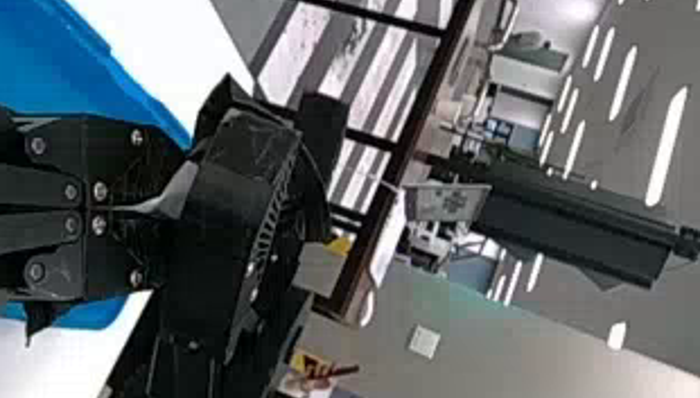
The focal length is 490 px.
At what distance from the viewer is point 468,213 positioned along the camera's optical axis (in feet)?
4.94

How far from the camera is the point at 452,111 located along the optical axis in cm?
162.6

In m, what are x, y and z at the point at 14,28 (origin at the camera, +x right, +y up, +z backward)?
(-0.267, 0.136, -0.389)

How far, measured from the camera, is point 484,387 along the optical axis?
2259 millimetres

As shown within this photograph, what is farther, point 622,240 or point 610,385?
point 610,385

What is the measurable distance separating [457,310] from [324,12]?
182.1 cm

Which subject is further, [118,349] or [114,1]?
[118,349]

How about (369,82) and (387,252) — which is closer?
(387,252)

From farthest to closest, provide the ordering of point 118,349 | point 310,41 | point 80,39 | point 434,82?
point 310,41
point 434,82
point 118,349
point 80,39

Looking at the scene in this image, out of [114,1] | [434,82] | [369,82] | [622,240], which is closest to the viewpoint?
[114,1]

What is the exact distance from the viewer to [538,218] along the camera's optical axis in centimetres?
179.5

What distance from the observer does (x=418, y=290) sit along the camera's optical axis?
249.9 cm

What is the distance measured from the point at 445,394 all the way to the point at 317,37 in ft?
6.74

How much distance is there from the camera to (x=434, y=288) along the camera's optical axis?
2.49 meters

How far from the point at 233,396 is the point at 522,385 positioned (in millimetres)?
2306

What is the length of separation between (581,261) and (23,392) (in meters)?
1.70

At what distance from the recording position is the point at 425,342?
2385 millimetres

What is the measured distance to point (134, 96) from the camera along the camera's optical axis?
0.47 meters

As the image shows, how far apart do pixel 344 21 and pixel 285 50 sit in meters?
0.81

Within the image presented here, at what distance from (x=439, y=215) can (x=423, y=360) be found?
1106 millimetres

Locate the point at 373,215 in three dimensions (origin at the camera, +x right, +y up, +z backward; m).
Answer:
(0.064, -0.046, -1.314)

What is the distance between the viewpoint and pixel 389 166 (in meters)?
1.39

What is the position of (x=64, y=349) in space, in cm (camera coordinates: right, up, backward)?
(-35.5, -18.7, -60.0)
